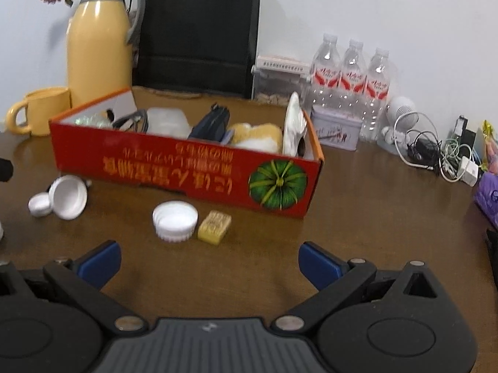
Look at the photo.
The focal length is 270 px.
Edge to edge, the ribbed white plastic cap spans 1.6 inches.
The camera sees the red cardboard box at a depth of 11.3 inches.
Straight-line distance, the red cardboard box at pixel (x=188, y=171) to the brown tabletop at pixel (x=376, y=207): 9.9 inches.
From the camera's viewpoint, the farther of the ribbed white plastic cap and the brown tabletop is the brown tabletop.
